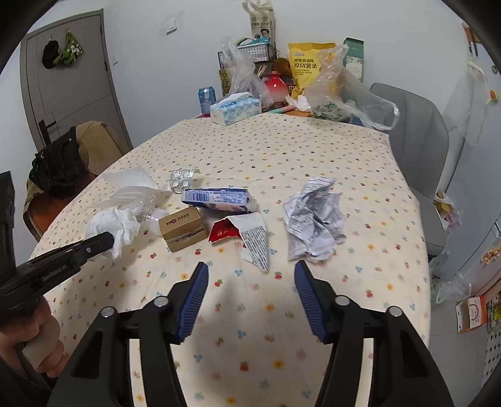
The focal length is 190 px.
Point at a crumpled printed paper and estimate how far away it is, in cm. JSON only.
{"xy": [312, 219], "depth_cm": 16.3}
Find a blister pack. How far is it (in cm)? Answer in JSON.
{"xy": [181, 179], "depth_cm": 26.2}
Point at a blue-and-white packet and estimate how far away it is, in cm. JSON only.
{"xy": [219, 197], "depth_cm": 18.8}
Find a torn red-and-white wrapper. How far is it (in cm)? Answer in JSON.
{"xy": [247, 234], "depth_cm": 17.1}
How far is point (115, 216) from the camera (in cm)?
18.0
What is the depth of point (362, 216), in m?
0.211
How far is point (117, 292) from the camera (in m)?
0.163
